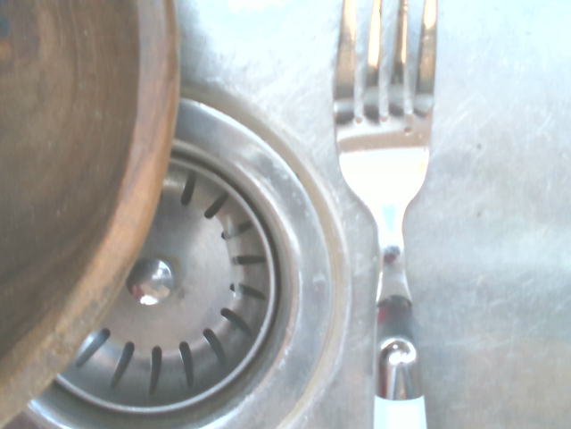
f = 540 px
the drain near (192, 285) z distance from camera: 167 mm
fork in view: true
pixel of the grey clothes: can't see any grey clothes
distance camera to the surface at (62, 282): 114 mm
